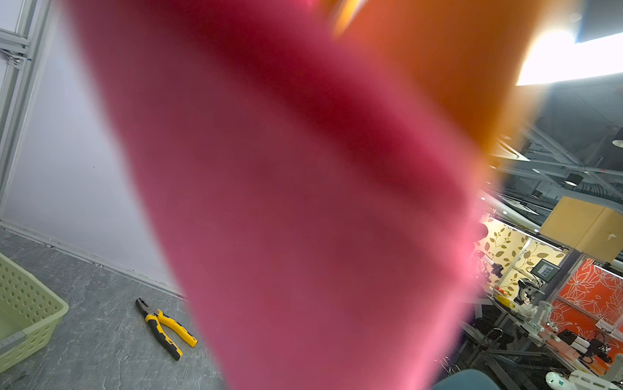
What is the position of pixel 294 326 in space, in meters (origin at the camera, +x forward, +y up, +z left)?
(0.080, -0.040, 0.006)

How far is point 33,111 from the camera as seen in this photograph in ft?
1.92

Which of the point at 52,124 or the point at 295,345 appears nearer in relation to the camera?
the point at 295,345

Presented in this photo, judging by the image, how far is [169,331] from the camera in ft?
1.88

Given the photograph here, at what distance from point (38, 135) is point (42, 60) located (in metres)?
0.17

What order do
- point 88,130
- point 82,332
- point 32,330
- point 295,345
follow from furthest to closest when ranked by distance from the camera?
point 88,130, point 82,332, point 32,330, point 295,345

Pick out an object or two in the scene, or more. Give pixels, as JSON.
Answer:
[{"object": "blurred napkin", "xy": [296, 201]}]

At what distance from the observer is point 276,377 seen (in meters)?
0.07

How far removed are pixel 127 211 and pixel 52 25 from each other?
1.405 feet

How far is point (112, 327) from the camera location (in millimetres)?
524

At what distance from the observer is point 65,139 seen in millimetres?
608

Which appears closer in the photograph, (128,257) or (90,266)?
(90,266)

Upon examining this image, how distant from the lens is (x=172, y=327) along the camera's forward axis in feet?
1.90

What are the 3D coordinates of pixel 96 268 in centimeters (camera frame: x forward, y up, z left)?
(62.3, -17.5, 55.3)

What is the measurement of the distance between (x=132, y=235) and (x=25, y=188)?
0.28 metres

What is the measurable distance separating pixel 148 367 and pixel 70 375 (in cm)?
11.8

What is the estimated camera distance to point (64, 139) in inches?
23.93

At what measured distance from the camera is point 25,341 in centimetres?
38.5
